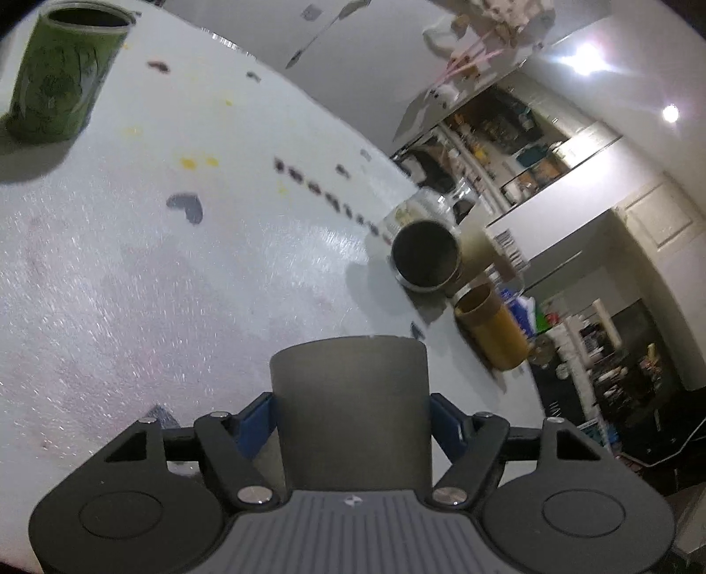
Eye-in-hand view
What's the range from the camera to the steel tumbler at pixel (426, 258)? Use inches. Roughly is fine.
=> Roughly 15 in.
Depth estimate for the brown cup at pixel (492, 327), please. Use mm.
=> 433 mm from the camera.
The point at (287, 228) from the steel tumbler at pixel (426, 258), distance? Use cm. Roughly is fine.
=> Just about 18 cm.
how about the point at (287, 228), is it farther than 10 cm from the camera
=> Yes.
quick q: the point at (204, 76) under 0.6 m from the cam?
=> Yes.
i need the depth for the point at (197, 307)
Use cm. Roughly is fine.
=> I'd estimate 17 cm.
